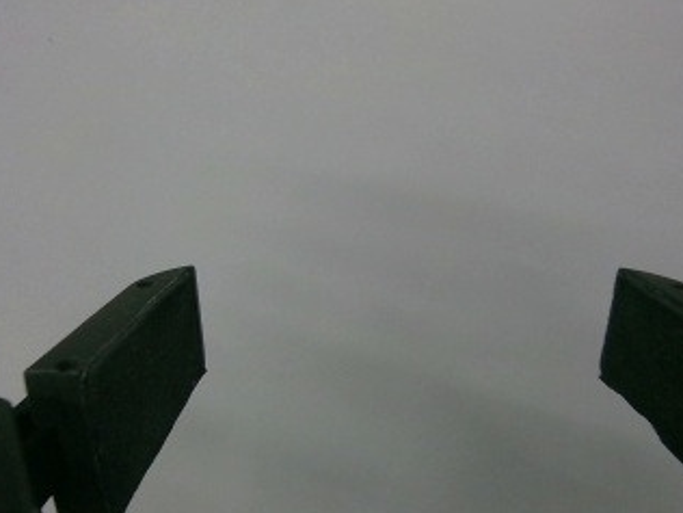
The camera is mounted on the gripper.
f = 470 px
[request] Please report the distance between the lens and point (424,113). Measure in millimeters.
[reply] 206 millimeters
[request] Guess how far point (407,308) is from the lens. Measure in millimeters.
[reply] 151 millimeters
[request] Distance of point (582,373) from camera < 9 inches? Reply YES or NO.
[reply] YES
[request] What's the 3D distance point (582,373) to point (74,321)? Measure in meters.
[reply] 0.158 meters
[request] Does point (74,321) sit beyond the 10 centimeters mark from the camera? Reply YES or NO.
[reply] YES
